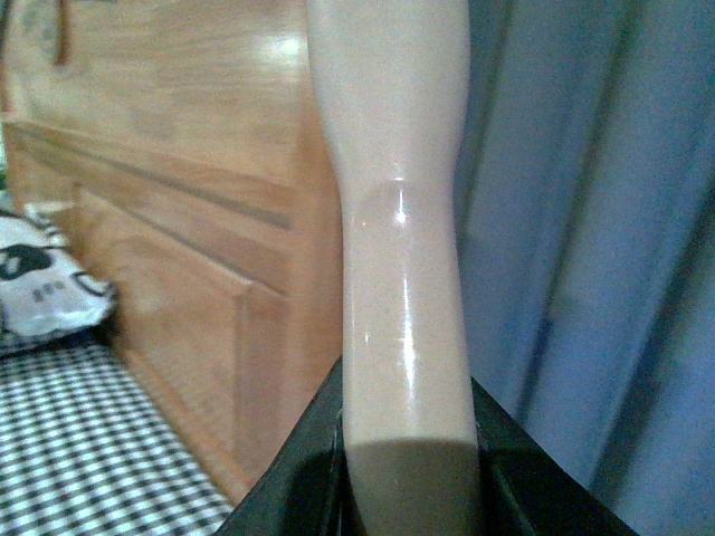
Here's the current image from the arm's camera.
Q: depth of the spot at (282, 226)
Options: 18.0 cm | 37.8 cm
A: 37.8 cm
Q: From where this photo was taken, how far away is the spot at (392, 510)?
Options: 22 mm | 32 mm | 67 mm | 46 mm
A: 67 mm
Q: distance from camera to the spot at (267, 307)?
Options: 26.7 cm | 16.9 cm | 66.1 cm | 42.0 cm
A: 42.0 cm
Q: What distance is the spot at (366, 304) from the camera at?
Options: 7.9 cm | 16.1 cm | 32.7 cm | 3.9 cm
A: 7.9 cm
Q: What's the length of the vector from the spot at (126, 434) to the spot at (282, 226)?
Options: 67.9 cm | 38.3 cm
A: 38.3 cm
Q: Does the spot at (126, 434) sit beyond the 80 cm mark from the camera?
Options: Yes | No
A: No
